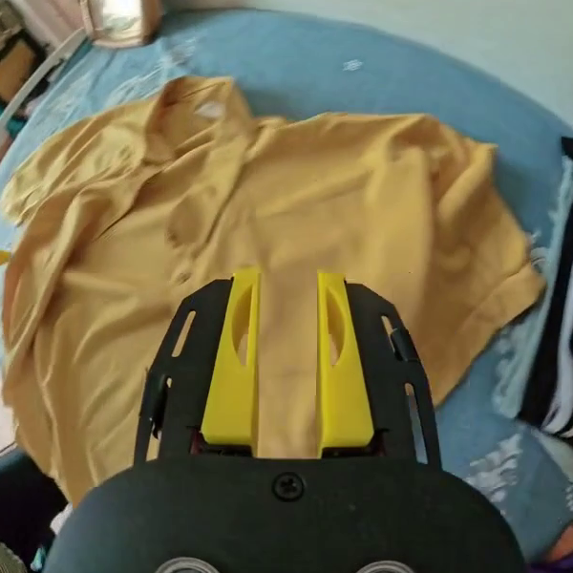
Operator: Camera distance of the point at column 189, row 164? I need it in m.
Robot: Roughly 0.342 meters.
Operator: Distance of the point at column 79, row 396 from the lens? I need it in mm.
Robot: Roughly 325 millimeters.
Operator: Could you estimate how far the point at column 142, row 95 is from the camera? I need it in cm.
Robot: Roughly 44.7 centimeters.
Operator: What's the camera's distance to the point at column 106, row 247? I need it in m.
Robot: Roughly 0.346 meters.
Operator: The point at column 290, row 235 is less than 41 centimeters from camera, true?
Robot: Yes.
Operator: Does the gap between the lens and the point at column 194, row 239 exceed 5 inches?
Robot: Yes.
